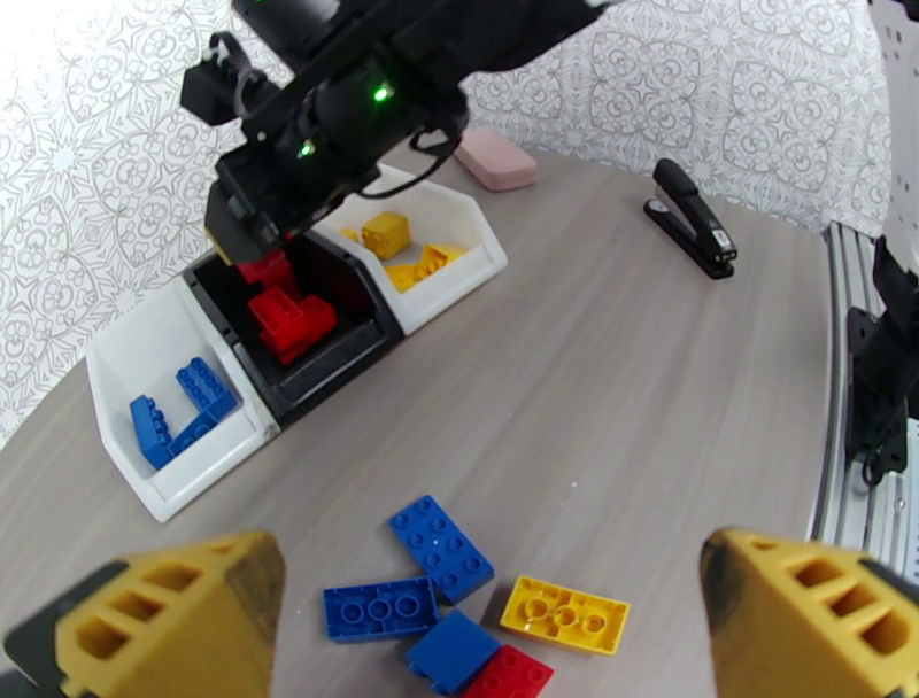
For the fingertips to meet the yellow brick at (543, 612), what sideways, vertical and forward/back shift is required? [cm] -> right 3.1, down 15.4, forward 7.2
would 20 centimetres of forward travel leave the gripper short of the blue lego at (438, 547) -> no
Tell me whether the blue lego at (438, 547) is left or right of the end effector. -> left
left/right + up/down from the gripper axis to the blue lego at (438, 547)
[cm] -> left 2.7, down 14.1
